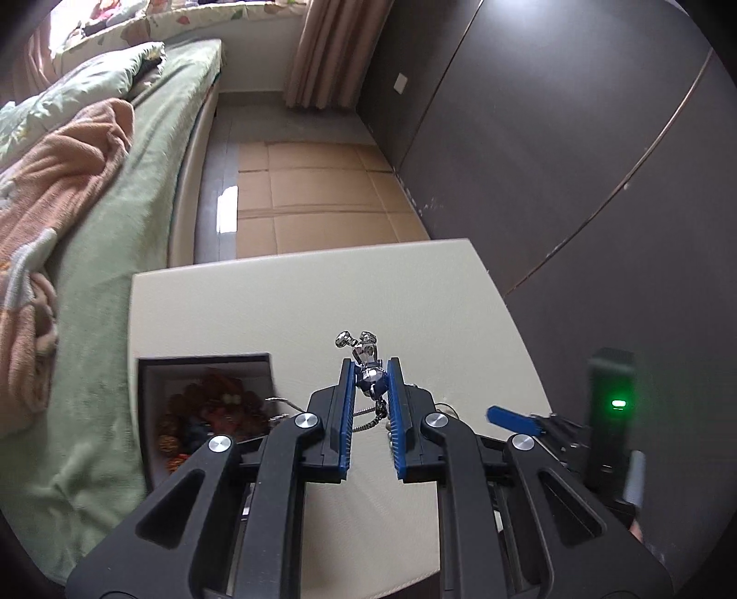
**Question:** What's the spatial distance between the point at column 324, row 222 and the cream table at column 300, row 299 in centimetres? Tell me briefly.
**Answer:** Straight line: 72.2cm.

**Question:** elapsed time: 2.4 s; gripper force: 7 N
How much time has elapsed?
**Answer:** The elapsed time is 2.4 s.

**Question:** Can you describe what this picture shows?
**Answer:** A dark gripper with blue-lined jaws holds a small shiny metal object over a pale table with an open box on it, beside a bed with a green cover and a dark wall.

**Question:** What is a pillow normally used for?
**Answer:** A pillow is normally used to support the head while resting or sleeping.

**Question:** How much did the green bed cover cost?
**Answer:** I can't tell from the photo what the bed cover cost.

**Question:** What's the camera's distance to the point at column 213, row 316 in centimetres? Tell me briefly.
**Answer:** Roughly 24.2cm.

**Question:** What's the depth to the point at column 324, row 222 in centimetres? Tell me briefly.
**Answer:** About 94.9cm from the camera.

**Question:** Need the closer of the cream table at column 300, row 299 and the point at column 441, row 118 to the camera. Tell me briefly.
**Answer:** The closer one is the cream table at column 300, row 299.

